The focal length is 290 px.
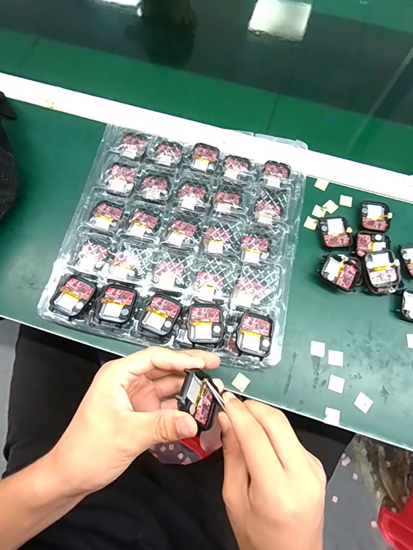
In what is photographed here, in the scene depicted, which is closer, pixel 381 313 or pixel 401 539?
pixel 381 313

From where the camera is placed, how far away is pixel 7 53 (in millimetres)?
455

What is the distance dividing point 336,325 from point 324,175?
0.206 m

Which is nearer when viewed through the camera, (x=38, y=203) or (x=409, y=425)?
(x=409, y=425)

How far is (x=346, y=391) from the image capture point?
315 mm

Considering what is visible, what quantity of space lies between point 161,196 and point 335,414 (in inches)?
12.80

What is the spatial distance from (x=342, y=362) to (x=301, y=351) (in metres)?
0.046

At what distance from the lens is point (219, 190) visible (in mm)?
372

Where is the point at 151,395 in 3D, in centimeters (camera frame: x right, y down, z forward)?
(-5.1, 11.3, 26.8)

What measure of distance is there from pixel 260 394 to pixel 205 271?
150 mm

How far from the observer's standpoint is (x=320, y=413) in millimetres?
308

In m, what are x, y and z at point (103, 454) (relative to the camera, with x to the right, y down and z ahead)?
(-0.074, 0.130, 0.208)

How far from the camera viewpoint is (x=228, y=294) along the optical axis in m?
0.333

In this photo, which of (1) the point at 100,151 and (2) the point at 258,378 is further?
(1) the point at 100,151

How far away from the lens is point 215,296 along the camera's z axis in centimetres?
33.3

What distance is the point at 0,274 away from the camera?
356 millimetres

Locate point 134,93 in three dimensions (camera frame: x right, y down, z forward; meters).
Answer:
(-0.131, -0.330, 0.523)

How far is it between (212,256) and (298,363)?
0.157 metres

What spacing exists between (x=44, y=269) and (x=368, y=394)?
0.406 m

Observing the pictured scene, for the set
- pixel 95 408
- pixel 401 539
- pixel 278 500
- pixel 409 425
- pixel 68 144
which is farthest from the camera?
pixel 401 539

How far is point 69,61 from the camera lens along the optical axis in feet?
1.586

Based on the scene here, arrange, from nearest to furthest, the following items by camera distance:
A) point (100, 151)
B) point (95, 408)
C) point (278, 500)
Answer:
point (278, 500) < point (95, 408) < point (100, 151)

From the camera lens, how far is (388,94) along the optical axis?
681mm
